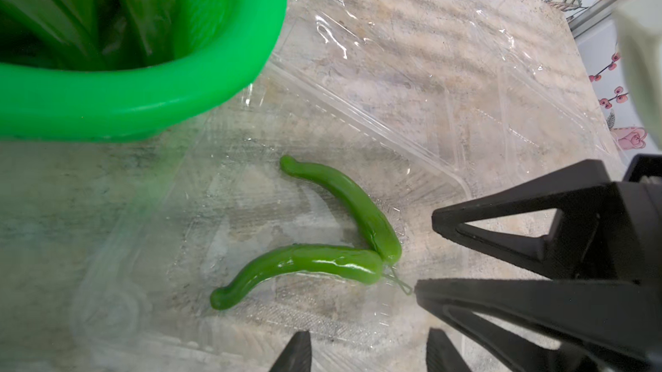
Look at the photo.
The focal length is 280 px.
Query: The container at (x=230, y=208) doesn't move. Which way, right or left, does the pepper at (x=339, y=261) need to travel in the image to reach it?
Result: Left.
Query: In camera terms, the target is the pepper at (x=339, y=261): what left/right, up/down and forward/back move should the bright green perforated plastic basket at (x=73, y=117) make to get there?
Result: 5 cm right, 5 cm down and 9 cm forward.
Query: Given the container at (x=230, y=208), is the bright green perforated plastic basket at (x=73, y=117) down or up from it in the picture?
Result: Up.
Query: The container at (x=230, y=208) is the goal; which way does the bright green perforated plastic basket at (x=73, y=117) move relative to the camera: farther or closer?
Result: Farther.
